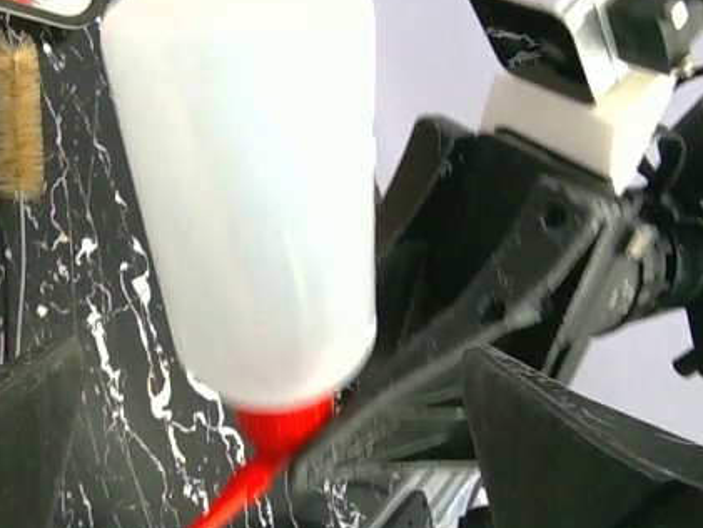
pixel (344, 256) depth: 0.151 m
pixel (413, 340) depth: 0.203 m
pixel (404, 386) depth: 0.198 m
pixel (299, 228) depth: 0.140 m
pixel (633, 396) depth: 0.790 m
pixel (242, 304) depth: 0.149 m
